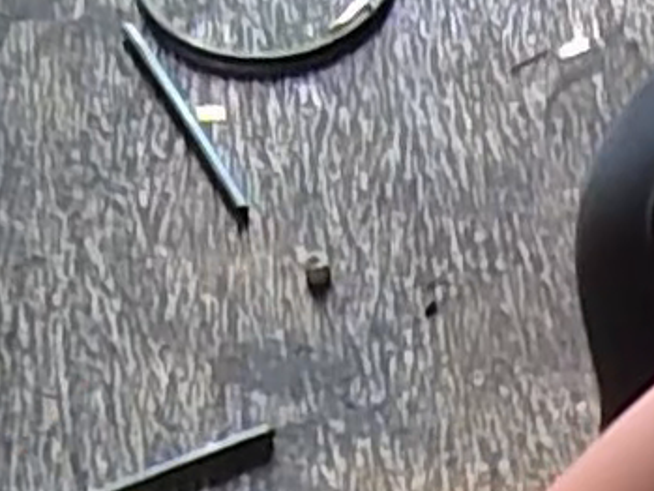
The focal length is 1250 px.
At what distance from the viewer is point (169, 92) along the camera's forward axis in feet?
3.451

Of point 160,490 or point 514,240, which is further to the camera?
point 514,240

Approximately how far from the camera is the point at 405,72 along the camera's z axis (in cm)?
103.9

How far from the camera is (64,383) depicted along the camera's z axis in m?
0.870

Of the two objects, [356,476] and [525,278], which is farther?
[525,278]

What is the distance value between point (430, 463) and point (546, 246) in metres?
0.200

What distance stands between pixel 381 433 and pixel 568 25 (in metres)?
0.436

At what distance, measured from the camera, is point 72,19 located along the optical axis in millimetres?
1124

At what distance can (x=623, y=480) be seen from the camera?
0.265 metres

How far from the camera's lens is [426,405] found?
0.827 m

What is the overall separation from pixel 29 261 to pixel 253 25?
29.3 cm

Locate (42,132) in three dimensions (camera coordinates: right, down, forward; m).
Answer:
(-0.225, -0.089, 1.036)

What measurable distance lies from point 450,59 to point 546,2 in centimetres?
10.9

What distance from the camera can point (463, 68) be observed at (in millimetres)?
1036

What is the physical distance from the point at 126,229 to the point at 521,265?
297 millimetres

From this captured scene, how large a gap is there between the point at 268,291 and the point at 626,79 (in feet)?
1.150

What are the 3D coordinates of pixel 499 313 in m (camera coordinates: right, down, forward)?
(0.120, 0.047, 0.866)

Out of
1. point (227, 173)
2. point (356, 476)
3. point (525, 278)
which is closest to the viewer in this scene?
point (356, 476)

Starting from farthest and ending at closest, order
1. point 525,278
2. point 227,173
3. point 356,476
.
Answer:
point 227,173, point 525,278, point 356,476

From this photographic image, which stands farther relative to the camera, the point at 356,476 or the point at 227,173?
the point at 227,173

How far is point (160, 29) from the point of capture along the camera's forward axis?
109.7 cm

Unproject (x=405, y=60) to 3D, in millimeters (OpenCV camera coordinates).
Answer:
(66, -152, 1049)

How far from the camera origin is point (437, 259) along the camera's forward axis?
905 millimetres
